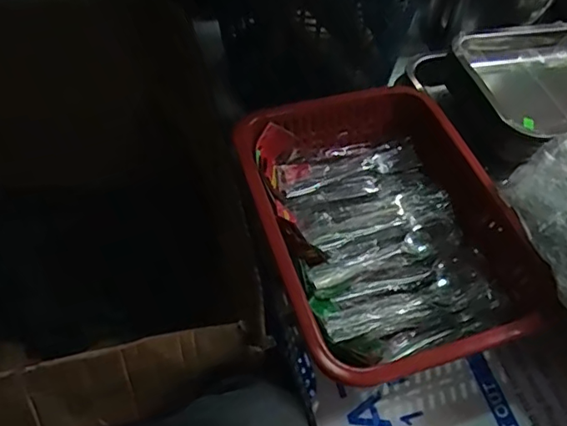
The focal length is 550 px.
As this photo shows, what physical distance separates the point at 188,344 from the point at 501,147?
1.384 ft

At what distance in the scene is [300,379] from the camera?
549mm

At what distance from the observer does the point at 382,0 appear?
0.59m

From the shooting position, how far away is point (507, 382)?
54.5cm

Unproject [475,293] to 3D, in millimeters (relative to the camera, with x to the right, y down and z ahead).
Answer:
(201, 84, 566)

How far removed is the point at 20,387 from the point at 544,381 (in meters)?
0.52

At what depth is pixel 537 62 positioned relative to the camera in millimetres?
743

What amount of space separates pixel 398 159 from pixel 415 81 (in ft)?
0.46

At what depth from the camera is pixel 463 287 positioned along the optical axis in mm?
572

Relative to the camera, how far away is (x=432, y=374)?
1.789ft

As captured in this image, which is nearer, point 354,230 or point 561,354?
point 561,354

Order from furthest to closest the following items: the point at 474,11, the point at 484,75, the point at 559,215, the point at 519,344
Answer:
the point at 474,11 > the point at 484,75 > the point at 519,344 > the point at 559,215

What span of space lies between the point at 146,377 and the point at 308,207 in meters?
0.26

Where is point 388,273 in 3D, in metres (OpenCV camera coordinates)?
(0.116, 0.066, 0.600)

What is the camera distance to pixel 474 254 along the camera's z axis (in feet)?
1.96

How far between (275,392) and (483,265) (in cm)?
26.3

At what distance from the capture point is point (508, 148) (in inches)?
25.01

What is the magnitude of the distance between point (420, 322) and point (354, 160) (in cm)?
23.5

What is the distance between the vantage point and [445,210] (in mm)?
631

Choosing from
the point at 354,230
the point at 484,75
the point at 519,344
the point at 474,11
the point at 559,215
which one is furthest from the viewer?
the point at 474,11

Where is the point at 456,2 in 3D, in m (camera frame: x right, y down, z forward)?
(0.272, -0.329, 0.853)

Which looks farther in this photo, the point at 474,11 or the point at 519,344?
the point at 474,11

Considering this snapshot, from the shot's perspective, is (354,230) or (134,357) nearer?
(134,357)
